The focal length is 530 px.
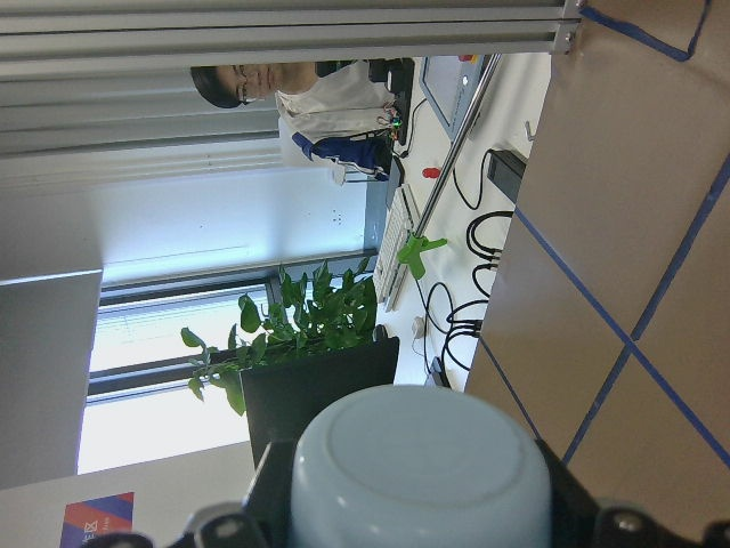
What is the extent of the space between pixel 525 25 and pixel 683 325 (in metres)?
0.304

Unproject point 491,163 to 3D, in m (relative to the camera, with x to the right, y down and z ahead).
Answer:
(0.190, -0.169, 0.815)

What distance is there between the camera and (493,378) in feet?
2.659

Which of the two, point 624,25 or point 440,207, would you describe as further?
point 440,207

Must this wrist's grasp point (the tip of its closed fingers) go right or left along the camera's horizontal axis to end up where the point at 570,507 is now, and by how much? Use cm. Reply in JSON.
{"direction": "right", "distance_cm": 3.3}

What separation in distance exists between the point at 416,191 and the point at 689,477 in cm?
86.4

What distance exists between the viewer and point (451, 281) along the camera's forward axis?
1104mm

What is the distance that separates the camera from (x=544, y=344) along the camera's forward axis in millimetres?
658

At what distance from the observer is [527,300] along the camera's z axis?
682mm

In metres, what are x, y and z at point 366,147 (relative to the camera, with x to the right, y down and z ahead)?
(-0.002, -0.381, 1.602)

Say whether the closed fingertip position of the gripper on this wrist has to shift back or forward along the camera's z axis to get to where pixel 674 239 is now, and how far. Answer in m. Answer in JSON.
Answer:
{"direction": "forward", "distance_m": 0.284}

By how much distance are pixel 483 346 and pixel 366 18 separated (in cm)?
53.4

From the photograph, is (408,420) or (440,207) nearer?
(408,420)

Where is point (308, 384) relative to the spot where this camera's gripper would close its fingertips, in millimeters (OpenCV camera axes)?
(-127, 159, 882)

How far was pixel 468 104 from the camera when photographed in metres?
0.848

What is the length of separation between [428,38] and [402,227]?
803 mm

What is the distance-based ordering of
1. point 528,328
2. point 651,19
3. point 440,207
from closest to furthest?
1. point 651,19
2. point 528,328
3. point 440,207

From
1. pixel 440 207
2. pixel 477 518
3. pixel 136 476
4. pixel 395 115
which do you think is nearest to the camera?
pixel 477 518

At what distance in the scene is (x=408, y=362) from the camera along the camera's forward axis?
1460mm

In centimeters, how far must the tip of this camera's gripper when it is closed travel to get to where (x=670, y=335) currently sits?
39.3

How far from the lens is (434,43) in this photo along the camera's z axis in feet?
1.575

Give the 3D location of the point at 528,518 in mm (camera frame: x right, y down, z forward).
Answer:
(34, 51, 111)

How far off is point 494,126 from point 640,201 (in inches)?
16.13

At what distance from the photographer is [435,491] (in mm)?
112

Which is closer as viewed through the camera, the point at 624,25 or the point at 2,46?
the point at 2,46

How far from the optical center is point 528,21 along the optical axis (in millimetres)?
493

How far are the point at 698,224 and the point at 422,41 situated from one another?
278 mm
